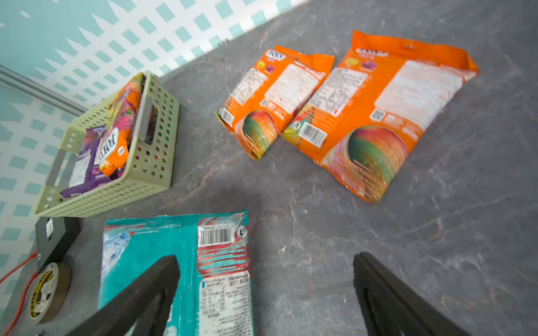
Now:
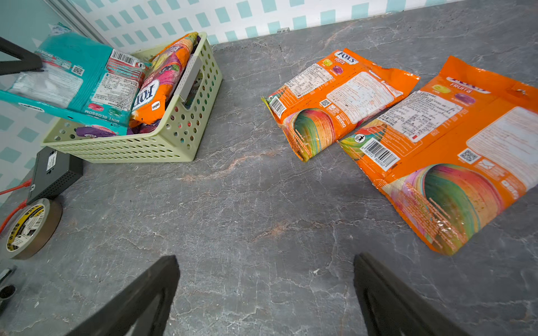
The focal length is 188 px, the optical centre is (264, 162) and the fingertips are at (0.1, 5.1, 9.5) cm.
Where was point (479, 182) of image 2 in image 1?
[387, 135]
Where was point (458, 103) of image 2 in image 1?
[364, 71]
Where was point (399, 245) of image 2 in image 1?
[342, 206]
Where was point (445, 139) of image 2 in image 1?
[359, 106]
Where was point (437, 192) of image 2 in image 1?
[358, 153]
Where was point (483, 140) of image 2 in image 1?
[386, 97]
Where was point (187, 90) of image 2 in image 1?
[144, 128]
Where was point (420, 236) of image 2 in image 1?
[355, 193]
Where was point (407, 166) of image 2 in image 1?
[333, 138]
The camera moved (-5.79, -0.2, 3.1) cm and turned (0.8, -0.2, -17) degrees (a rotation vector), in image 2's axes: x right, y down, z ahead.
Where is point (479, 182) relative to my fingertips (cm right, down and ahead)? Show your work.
Match in image 1: (387, 135)
Lens distortion: small
Corrected for the turn = (387, 135) rotated by (-0.8, 0.2, 17) degrees = (390, 175)
Shift in x = 390 - 479 = -89 px
Pixels from centre = 390 - 264 = 126 px
Depth = (focal length * move right - pixels from centre * move ahead) / shift = (188 * (-5.79) - 126 * 3.1) / (-89) = (-1088.52 - 390.6) / (-89) = -1479.12 / (-89) = 16.6 cm
Right of the camera = (x - centre x) * depth / focal length = (479 - 264) * 16.6 / 188 = 19.0 cm
Down from the camera = (y - centre y) * depth / focal length = (182 - 162) * 16.6 / 188 = 1.8 cm
Offset = (right, down, depth) - fingertips = (19.0, 1.8, 16.6) - (0.1, 5.1, 9.5) = (18.9, -3.3, 7.1) cm
Between the fingers? no
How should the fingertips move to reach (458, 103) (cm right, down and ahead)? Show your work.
Match in image 1: (364, 71)
Lens distortion: small
Corrected for the turn = (364, 71) rotated by (-0.8, 0.2, 17) degrees = (386, 107)
Shift in x = 386 - 458 = -72 px
Pixels from centre = 386 - 264 = 122 px
Depth = (focal length * move right - pixels from centre * move ahead) / shift = (188 * (-5.79) - 122 * 3.1) / (-72) = (-1088.52 - 378.2) / (-72) = -1466.72 / (-72) = 20.4 cm
Right of the camera ≈ 21.1 cm
Down from the camera ≈ -6.0 cm
Offset = (right, down, depth) - fingertips = (21.1, -6.0, 20.4) - (0.1, 5.1, 9.5) = (21.0, -11.1, 10.9) cm
Between the fingers? no
